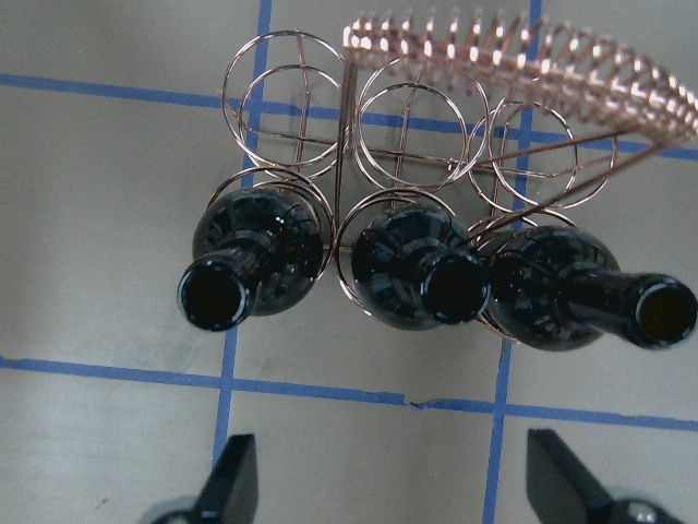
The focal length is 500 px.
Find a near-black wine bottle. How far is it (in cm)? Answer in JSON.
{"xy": [257, 239], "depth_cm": 22.9}
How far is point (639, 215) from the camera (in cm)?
44.3
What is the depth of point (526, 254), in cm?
28.2
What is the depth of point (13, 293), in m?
0.425
